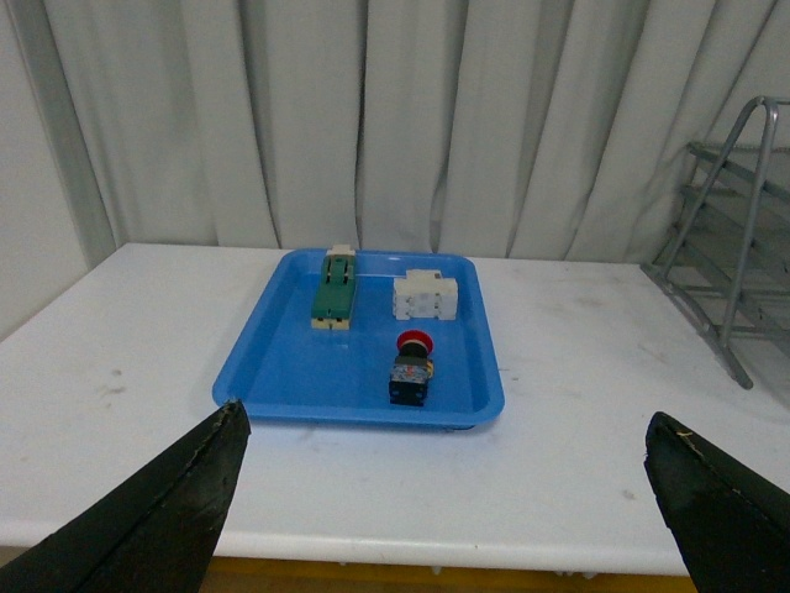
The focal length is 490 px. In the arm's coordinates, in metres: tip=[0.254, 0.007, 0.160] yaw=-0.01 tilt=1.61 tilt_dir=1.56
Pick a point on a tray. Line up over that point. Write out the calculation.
Tray: pixel (284, 372)
Spot straight below the gripper: below the picture
Error right in the picture ≈ -0.115 m
Error up in the picture ≈ 0.339 m
Picture right, in the arm's axes = (cos(yaw), sin(yaw)) = (cos(-0.01), sin(-0.01)) = (1.000, -0.010)
Picture up, in the arm's axes = (-sin(yaw), cos(yaw)) = (0.010, 1.000)
Move = error right · picture right + error up · picture up = -0.115 · (1.000, -0.010) + 0.339 · (0.010, 1.000) = (-0.112, 0.340) m
Target = tip + move = (0.254, 0.007) + (-0.112, 0.340) = (0.142, 0.347) m
Length of the move = √((-0.112)² + 0.340²) = 0.358 m
Lined up before moving (within 0.02 m)? 0.358 ≥ 0.02, so no
